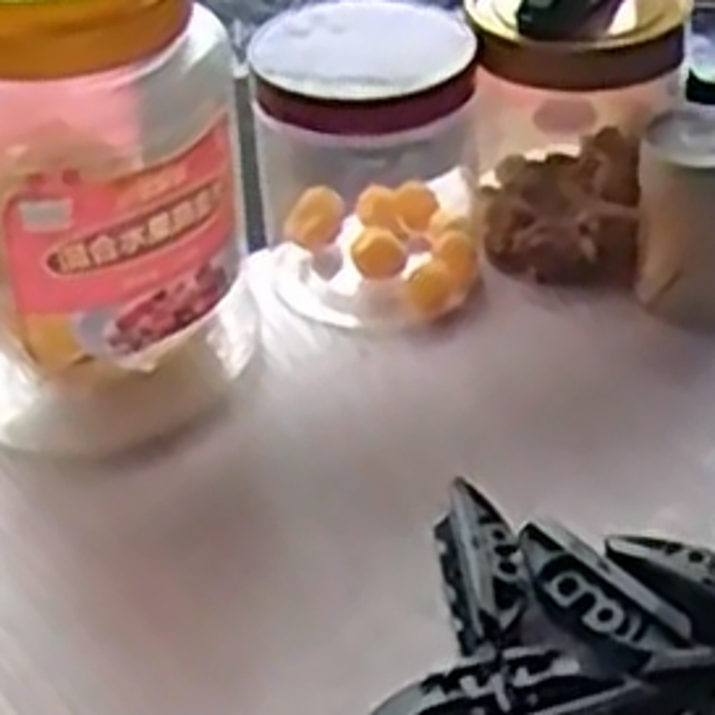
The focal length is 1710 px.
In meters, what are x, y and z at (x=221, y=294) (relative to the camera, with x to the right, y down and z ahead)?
(-0.049, -0.023, 0.619)

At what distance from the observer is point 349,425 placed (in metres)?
0.622

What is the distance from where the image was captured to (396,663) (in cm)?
51.8

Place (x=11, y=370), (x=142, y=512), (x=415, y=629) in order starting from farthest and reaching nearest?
(x=11, y=370)
(x=142, y=512)
(x=415, y=629)

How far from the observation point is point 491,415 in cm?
62.2

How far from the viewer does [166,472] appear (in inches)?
23.90

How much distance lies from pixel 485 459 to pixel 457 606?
3.04 inches

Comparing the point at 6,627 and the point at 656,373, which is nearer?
the point at 6,627

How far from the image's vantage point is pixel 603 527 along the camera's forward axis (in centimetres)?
55.1

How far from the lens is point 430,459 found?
0.595 m

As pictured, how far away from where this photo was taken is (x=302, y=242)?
2.314 ft

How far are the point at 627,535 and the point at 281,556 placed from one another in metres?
0.116

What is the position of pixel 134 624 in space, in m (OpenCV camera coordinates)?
(-0.072, 0.087, 0.560)

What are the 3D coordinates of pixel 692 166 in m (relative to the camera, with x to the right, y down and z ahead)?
(0.121, -0.069, 0.613)

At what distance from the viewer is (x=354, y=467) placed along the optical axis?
0.598 meters

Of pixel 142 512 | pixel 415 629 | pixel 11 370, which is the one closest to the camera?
pixel 415 629

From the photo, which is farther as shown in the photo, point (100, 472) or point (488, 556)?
point (100, 472)

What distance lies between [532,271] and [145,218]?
0.604 ft

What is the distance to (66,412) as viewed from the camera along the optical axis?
608 mm

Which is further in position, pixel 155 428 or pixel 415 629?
pixel 155 428

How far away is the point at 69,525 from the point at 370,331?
150 mm

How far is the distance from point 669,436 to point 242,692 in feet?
0.587

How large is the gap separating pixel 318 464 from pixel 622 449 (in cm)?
10.7
